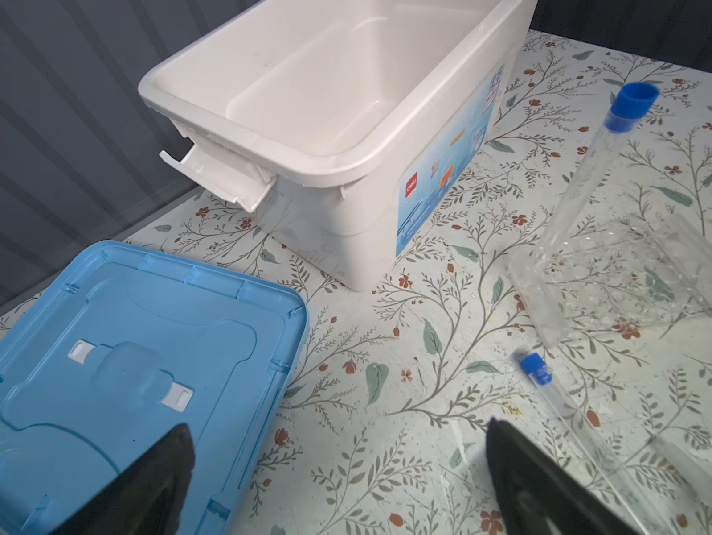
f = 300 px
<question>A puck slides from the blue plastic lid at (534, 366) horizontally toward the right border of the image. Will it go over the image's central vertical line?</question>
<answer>no</answer>
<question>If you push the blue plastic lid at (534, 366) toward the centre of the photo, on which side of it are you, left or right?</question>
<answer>right</answer>
